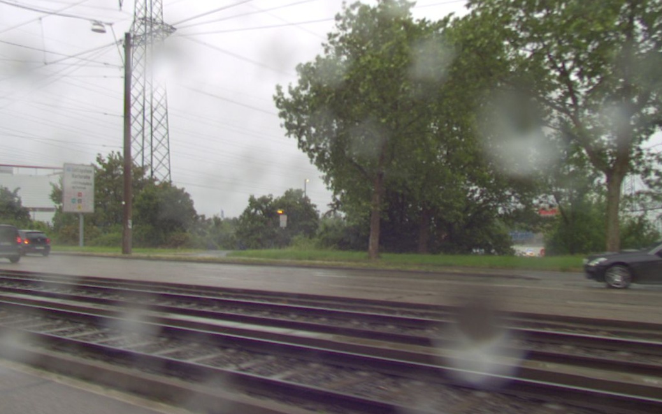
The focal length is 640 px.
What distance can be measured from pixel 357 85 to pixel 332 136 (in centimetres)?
231

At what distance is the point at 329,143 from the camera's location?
89.5 feet

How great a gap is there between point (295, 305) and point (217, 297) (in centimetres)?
218

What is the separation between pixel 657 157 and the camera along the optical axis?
28.4 m

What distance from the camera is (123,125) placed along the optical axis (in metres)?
33.9

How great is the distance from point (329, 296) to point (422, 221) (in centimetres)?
3147

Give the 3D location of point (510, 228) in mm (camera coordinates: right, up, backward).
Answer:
(13903, -1652, -51114)

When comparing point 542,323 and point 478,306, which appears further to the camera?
point 478,306

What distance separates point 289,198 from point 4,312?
2168 inches

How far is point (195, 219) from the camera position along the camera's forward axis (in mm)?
58688

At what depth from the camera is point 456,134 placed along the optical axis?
1302 inches

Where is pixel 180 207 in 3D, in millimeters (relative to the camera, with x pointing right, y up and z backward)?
(-11910, -29, -49293)

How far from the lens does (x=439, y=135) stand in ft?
109

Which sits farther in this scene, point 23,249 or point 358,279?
point 23,249

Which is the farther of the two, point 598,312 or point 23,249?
point 23,249

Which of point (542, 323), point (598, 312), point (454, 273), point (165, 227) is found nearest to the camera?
point (542, 323)

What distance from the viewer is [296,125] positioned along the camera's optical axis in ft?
105

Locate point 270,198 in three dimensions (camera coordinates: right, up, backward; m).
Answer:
(-6.50, 0.91, -66.60)

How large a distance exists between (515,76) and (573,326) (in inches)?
676

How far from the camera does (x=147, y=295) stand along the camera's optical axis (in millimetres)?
13877

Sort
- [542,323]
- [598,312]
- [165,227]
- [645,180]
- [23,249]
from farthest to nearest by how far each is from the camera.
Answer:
[165,227]
[645,180]
[23,249]
[598,312]
[542,323]

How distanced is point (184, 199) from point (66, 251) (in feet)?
35.1

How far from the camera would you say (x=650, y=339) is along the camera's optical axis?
879cm
